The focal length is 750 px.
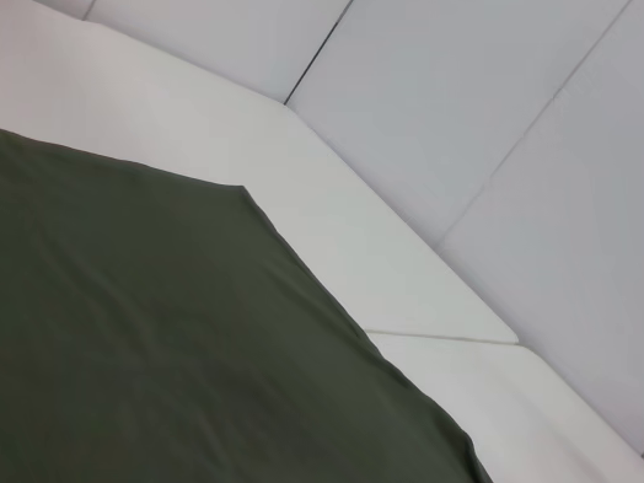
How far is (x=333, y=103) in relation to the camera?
1222mm

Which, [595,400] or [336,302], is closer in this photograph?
[336,302]

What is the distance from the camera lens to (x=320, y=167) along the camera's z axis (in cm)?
107.8

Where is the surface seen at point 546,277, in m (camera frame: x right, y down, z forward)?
(0.290, 0.046, 0.975)

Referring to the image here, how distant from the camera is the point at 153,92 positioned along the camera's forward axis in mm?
885

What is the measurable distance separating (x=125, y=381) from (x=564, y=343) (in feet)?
2.238

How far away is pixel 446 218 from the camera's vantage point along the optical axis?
3.532ft

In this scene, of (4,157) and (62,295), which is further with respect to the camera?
(4,157)

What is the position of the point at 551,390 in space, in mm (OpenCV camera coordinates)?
(270, 176, 890)

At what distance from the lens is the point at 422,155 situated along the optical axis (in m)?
1.107

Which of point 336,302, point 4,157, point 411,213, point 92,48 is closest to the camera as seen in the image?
point 4,157

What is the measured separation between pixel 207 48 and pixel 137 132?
15.88 inches

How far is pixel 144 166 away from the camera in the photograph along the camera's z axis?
2.236 feet

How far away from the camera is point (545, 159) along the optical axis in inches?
38.67

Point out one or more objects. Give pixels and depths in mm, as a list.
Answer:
- shirt (156,348): 464 mm

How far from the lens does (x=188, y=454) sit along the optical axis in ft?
1.318

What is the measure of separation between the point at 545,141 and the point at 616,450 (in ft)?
1.280

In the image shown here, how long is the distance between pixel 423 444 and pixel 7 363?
311mm
